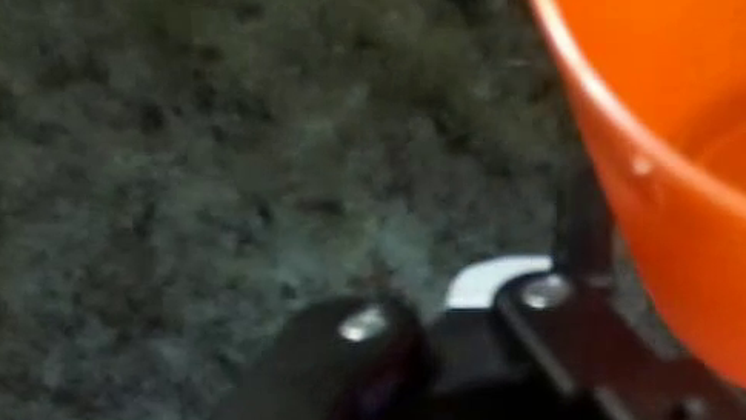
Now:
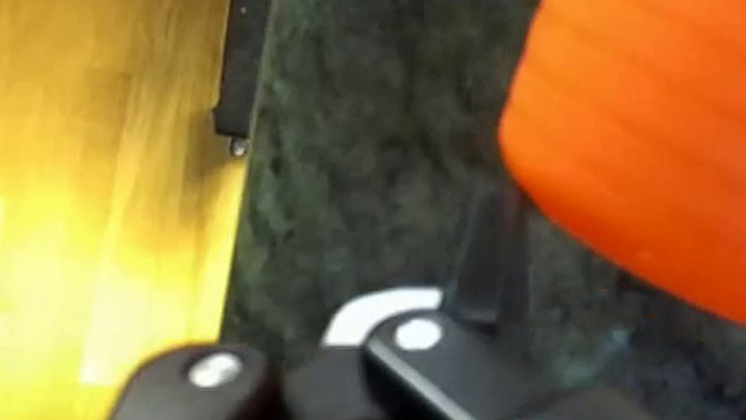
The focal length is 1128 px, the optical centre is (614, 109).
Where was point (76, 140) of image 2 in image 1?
out of view
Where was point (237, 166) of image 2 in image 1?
out of view
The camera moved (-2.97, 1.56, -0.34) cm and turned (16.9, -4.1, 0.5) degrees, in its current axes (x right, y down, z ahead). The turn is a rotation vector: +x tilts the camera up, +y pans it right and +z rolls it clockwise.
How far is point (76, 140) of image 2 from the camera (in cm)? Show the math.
In image 1: out of view, so can't triangulate
Estimated depth: about 111.7 cm
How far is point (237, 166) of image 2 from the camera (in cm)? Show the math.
In image 1: out of view, so can't triangulate
Estimated depth: about 111.8 cm
